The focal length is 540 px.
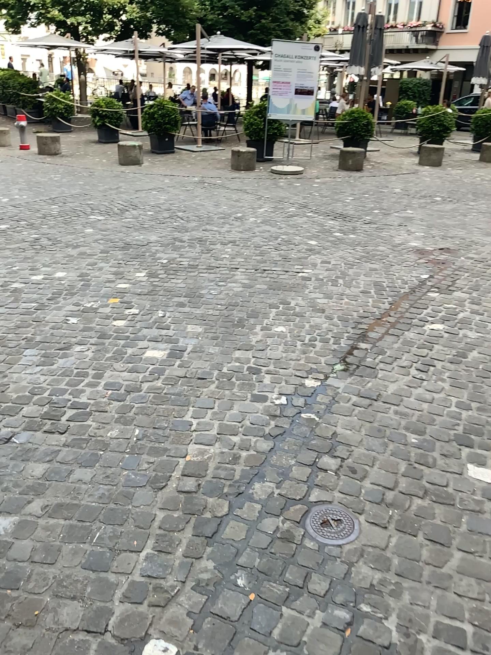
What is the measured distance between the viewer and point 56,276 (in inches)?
184

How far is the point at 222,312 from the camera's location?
3992 mm

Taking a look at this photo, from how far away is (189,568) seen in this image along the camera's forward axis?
1.82 meters

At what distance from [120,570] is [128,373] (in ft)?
4.64

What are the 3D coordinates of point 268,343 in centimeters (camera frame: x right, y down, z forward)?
(16, 15, 352)

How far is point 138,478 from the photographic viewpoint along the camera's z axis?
2242 millimetres

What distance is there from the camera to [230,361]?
327 centimetres

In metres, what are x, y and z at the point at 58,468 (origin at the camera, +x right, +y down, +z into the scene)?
(-0.78, 0.62, 2.29)

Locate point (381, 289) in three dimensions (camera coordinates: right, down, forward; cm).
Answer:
(112, -26, 448)

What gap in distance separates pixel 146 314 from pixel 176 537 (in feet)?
7.18

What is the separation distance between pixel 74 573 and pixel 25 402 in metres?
1.25

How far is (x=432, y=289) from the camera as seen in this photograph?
448 cm

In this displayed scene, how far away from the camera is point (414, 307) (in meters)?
4.15

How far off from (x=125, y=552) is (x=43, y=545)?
11.3 inches

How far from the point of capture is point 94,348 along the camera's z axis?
11.1ft

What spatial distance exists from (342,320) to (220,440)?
5.61ft

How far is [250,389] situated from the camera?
2.96 meters
